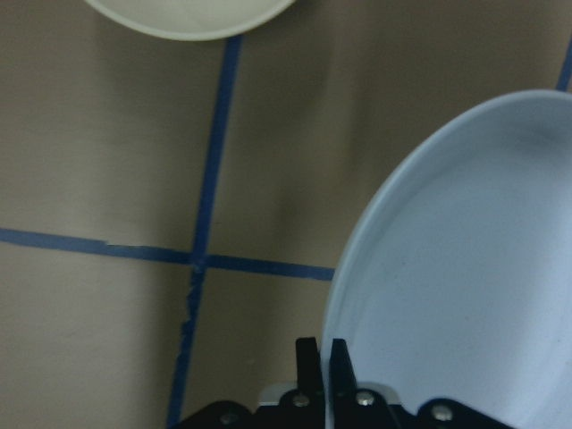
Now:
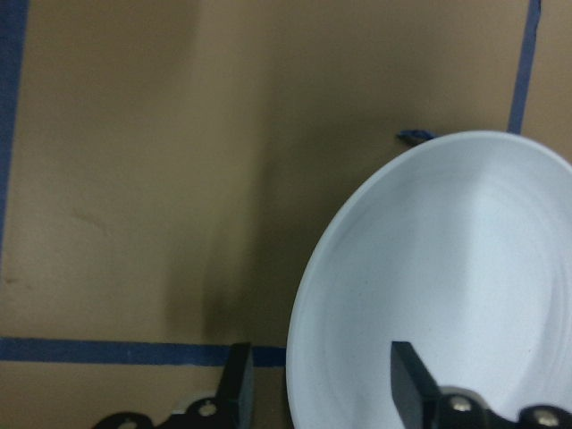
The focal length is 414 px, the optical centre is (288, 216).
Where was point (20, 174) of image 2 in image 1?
[222, 163]
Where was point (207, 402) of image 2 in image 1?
on the gripper
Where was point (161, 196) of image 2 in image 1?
[298, 176]
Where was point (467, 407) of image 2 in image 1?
on the gripper
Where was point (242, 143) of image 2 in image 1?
[348, 142]
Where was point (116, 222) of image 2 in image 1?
[272, 191]
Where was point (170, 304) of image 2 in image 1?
[300, 241]
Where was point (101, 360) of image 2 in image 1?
[261, 271]
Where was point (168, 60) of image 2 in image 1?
[305, 92]
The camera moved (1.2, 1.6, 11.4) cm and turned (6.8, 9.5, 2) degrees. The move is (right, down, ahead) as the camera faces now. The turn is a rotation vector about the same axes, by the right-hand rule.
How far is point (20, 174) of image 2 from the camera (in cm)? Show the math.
In image 1: (222, 163)
Lens distortion: small
With the camera's turn undone = (222, 163) rotated by (-6.8, -9.5, -2) degrees = (149, 215)
Parallax in x = 149 − 20 = 129 px
Pixels from centre = 149 − 288 = -139 px
Depth = (focal length × move right − pixels from centre × move ahead) ÷ parallax = (414 × 1.2 − (-139) × 11.4) ÷ 129 = (496.8 − (-1584.6)) ÷ 129 = 2081.4 ÷ 129 = 16.1 cm
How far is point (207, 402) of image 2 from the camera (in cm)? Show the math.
In image 1: it moves with the camera, so can't triangulate
Depth ≈ 11.2 cm
